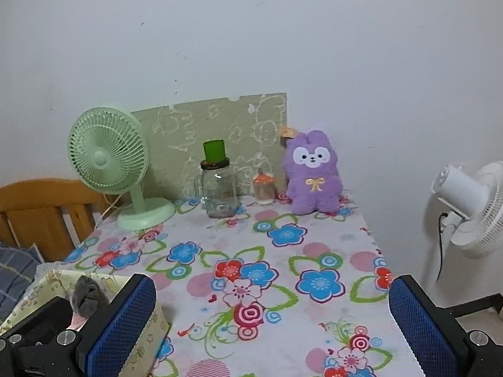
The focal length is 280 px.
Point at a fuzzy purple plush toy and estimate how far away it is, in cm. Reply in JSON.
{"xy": [310, 161], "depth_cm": 68.5}
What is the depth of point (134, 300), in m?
0.090
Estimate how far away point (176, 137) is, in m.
0.770
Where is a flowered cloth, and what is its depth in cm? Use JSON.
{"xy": [285, 369], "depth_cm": 30.0}
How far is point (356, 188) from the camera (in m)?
0.817
